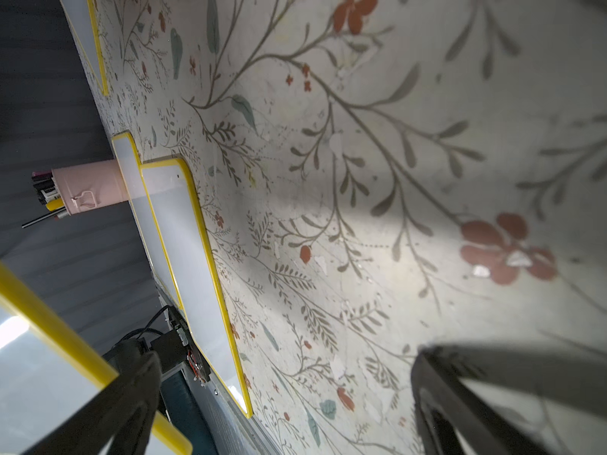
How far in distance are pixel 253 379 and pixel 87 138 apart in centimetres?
65.5

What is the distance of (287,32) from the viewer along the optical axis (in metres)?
0.096

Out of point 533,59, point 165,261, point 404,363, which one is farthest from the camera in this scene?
point 165,261

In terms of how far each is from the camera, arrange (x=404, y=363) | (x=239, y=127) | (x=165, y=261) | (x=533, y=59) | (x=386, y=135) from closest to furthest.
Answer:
(x=533, y=59) < (x=386, y=135) < (x=404, y=363) < (x=239, y=127) < (x=165, y=261)

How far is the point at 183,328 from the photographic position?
1.607 ft

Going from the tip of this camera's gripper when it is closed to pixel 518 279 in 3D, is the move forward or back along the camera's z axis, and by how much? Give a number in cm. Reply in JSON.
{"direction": "back", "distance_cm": 2.8}

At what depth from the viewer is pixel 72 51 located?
1.743ft

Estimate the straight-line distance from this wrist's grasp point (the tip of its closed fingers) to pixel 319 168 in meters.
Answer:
0.074

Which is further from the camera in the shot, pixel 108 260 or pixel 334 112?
pixel 108 260

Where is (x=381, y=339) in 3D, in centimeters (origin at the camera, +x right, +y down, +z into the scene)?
(3.2, 4.4, 11.0)

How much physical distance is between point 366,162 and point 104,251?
0.772 metres

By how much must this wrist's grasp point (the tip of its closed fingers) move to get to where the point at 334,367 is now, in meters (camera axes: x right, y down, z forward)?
(0.022, 0.023, 0.048)

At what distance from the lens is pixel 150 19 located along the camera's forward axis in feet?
0.608

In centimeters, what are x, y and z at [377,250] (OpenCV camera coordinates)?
(2.7, 0.8, 9.7)

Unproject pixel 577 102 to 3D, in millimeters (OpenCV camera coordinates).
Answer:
(52, -22, 52)

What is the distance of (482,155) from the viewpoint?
65mm

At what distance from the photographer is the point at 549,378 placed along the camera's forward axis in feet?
0.230

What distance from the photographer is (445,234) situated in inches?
3.06

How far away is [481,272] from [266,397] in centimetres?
24.3

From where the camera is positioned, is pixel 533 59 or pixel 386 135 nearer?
pixel 533 59

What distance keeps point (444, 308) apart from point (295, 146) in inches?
3.15

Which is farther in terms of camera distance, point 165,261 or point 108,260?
point 108,260

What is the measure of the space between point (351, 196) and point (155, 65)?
0.699 ft

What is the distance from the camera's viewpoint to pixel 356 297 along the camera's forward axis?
11.4 cm

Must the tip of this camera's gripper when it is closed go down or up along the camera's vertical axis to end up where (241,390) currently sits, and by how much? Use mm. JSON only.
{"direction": "down", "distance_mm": 129}

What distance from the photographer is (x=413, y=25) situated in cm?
6.7

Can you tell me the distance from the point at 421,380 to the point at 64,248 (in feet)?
2.596
